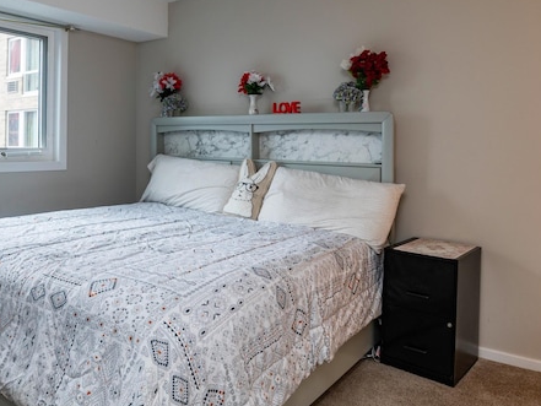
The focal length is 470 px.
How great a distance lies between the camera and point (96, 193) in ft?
13.0

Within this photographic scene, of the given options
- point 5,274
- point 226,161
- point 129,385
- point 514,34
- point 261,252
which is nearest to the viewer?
point 129,385

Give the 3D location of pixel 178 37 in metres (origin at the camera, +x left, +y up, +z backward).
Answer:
(0.79, 1.42, -3.95)

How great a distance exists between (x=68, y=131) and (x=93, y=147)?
29 cm

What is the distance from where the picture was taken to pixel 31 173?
346 cm

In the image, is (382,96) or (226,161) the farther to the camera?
(226,161)

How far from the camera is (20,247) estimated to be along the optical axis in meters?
2.05

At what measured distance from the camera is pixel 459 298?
2490 millimetres

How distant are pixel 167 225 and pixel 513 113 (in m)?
2.02

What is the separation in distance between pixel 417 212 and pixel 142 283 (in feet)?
6.34

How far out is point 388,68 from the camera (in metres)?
3.00

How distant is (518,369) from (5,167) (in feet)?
11.5

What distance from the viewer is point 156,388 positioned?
1.32 meters

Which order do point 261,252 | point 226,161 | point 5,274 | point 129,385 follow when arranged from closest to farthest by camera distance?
1. point 129,385
2. point 5,274
3. point 261,252
4. point 226,161

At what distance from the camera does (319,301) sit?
209 centimetres

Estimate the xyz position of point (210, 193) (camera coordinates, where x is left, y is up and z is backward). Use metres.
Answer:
(0.43, 0.07, -3.34)

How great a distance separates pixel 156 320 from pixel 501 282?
2.13 m

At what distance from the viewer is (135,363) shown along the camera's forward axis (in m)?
1.35

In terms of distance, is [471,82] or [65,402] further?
[471,82]

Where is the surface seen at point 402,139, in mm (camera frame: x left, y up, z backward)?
(-813, 398, -3017)

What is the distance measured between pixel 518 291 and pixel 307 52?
1975 millimetres

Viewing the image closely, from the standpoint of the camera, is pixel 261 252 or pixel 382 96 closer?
pixel 261 252

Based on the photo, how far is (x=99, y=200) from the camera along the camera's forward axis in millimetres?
4008
